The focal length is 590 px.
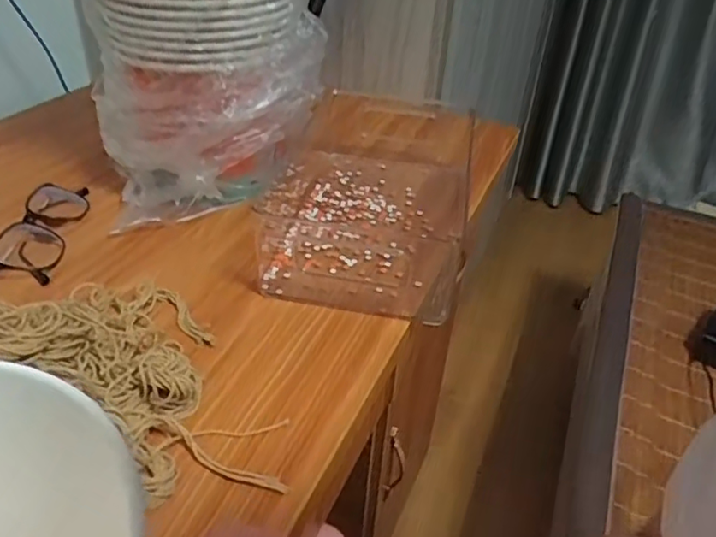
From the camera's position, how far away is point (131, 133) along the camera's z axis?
506 millimetres

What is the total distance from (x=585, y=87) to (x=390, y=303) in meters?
1.276

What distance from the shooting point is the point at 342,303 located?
0.443 metres

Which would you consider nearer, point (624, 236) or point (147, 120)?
point (147, 120)

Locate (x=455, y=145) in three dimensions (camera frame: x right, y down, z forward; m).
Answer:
(0.107, -0.136, 0.651)

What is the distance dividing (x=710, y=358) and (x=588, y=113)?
3.178 ft

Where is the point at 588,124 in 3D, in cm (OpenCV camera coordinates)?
(66.6, -41.7, 172.0)

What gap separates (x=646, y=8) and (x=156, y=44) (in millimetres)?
1277

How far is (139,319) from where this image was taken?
40.3cm

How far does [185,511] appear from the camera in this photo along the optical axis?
0.304m

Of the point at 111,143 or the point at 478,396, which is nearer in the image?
the point at 111,143

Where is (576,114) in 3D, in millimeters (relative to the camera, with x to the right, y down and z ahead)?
(590, -419, 1612)

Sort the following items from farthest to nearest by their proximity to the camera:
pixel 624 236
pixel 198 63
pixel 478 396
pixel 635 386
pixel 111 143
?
1. pixel 478 396
2. pixel 624 236
3. pixel 635 386
4. pixel 111 143
5. pixel 198 63

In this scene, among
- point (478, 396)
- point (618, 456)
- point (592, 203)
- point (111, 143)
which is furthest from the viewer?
point (592, 203)

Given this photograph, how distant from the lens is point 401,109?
23.71 inches

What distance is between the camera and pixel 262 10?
44.6 cm

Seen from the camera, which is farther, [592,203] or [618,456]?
[592,203]

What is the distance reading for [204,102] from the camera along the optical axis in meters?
0.470

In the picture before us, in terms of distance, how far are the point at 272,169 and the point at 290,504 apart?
340 millimetres

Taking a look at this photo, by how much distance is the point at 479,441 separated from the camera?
1.427 meters

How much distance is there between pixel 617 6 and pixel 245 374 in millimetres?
1183

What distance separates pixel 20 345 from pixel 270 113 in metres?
0.280

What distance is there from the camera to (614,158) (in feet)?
6.621
